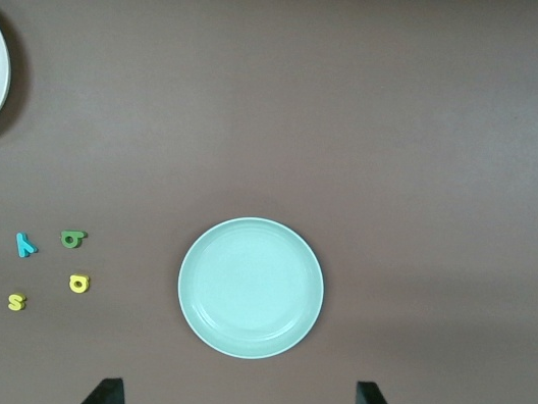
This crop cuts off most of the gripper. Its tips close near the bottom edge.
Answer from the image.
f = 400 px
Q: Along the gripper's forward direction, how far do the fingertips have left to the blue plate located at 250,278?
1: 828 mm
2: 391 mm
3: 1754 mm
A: 2
